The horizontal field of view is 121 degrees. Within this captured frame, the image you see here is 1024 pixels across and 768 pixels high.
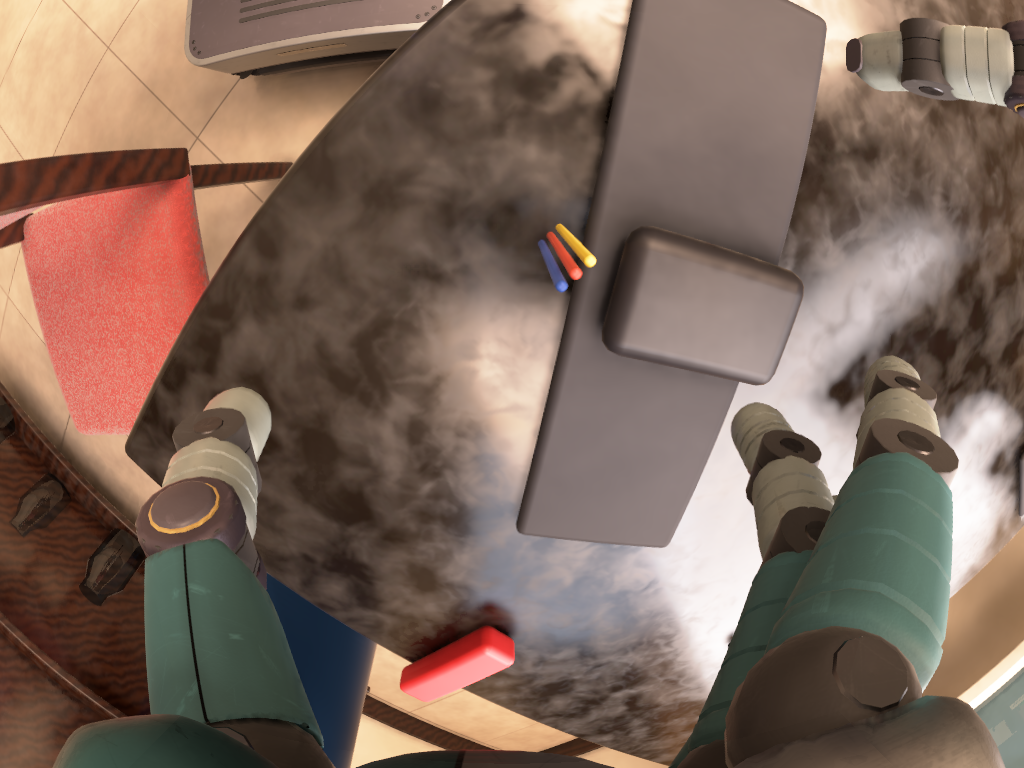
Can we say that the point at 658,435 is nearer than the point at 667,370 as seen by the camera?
No

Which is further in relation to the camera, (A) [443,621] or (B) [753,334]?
(A) [443,621]

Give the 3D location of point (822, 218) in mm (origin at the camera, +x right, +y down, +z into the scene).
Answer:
(244, -130, 311)

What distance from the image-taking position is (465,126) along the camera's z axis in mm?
290

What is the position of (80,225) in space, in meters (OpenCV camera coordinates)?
(-0.736, -0.270, 0.559)

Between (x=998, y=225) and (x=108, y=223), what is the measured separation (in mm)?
1195

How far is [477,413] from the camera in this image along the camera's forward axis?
38.0cm

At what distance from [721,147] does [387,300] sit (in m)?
0.26

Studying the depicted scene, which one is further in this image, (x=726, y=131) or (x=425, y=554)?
(x=425, y=554)

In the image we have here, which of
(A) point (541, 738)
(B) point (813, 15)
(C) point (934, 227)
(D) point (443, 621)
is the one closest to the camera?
(B) point (813, 15)

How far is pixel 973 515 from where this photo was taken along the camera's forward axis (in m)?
0.46

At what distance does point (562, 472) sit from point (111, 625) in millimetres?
1678

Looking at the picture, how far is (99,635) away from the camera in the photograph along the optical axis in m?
1.00

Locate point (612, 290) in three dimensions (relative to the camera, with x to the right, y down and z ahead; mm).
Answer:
(69, -64, 321)

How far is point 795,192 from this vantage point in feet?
0.95

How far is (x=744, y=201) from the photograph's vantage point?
11.51 inches

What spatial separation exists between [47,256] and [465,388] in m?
0.88

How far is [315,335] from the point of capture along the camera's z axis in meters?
0.35

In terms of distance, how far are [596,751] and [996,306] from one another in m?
2.60

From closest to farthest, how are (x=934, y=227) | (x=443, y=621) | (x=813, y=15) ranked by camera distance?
1. (x=813, y=15)
2. (x=934, y=227)
3. (x=443, y=621)

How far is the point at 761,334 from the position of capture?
30.2 cm

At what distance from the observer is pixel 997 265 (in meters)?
0.32

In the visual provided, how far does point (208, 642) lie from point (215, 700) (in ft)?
0.05
